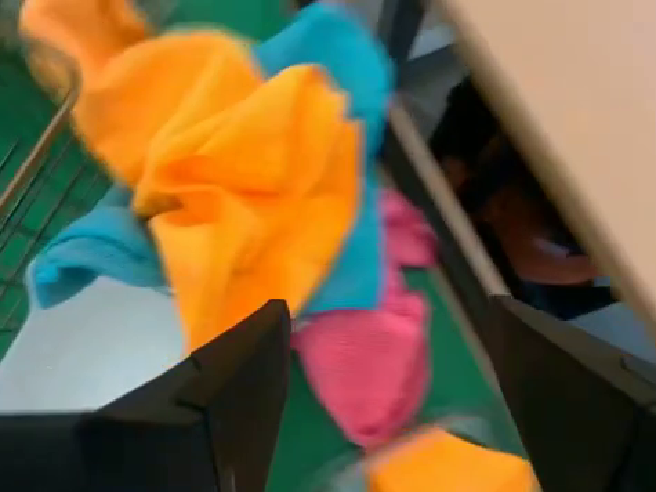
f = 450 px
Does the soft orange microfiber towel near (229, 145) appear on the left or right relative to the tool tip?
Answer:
Left
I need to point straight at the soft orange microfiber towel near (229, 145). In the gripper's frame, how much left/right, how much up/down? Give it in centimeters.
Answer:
7.2 centimeters left and 2.3 centimeters up
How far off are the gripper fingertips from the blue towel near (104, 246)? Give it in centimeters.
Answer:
16.2 centimeters
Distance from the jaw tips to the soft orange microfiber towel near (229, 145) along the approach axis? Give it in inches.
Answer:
5.9 inches
